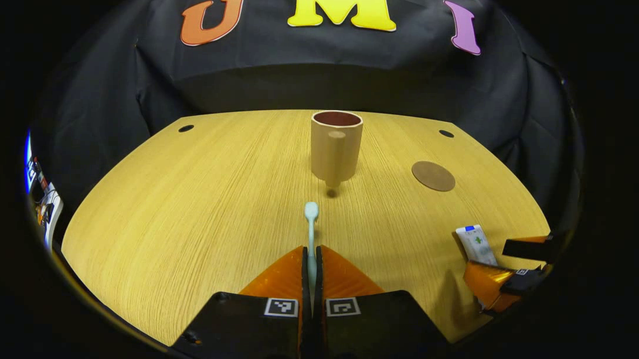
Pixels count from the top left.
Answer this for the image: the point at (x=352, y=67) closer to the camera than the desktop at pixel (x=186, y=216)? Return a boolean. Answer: false
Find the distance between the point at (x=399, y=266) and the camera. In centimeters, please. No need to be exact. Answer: Roughly 17cm from the viewpoint.
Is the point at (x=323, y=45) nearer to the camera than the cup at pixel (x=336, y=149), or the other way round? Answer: The cup at pixel (x=336, y=149), by the look of it.
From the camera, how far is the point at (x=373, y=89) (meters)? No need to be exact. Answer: About 0.48m from the camera.
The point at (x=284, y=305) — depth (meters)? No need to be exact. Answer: 0.07m, roughly.
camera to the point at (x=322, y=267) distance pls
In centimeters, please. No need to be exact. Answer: Roughly 11cm from the viewpoint.
